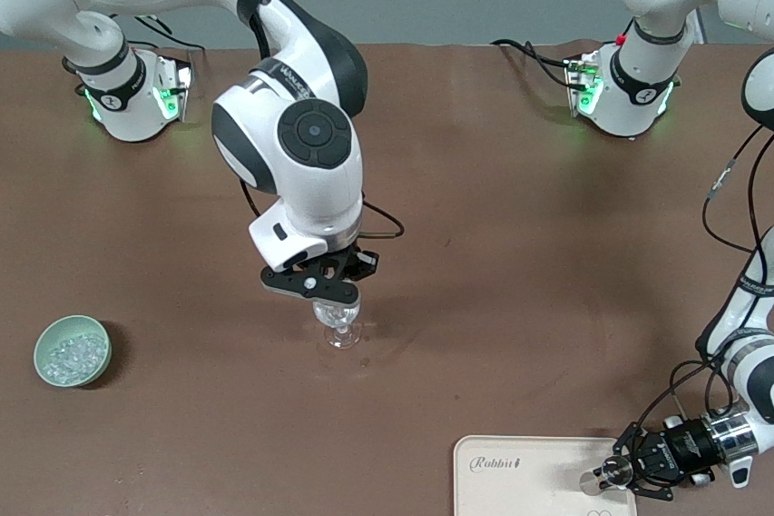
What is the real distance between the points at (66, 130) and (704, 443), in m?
1.376
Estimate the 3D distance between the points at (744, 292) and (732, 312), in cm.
3.8
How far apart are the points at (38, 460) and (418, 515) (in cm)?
67.7
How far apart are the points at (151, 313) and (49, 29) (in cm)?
51.1
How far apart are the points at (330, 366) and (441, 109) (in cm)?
61.6
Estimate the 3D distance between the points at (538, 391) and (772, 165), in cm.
72.1
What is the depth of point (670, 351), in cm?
110.6
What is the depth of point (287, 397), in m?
1.094
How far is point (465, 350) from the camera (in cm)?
111.6
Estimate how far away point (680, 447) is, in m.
0.913
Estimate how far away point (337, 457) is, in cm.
105.3
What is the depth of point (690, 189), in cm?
122.9
